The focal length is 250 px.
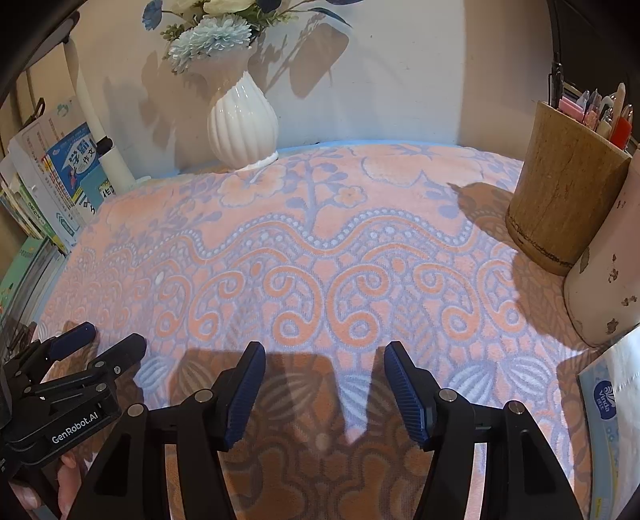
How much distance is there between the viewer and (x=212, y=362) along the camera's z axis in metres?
0.130

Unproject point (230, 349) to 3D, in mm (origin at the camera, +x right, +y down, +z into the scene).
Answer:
(-54, 39, 134)

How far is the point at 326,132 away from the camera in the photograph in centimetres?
32.5

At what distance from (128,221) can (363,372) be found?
0.351 metres

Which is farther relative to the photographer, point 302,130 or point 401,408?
point 302,130

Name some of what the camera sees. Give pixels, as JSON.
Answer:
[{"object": "pale canister", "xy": [607, 272]}, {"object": "tissue pack", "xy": [607, 419]}, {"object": "wooden pen holder", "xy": [564, 187]}]

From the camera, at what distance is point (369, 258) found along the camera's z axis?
16.3cm

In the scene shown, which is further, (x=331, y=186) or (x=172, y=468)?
(x=331, y=186)

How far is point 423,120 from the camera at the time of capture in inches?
11.16

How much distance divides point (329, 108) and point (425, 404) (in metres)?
0.369

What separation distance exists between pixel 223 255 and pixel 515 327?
21.4 cm

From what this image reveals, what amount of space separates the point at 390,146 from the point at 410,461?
0.312 metres

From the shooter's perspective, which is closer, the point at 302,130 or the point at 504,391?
the point at 504,391

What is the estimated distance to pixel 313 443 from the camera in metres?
0.099

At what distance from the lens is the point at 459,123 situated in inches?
10.71

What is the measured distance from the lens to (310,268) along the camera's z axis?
16.5cm

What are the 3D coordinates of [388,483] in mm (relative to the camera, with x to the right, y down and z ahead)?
(30, 91, 81)

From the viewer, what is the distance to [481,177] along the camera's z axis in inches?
8.30
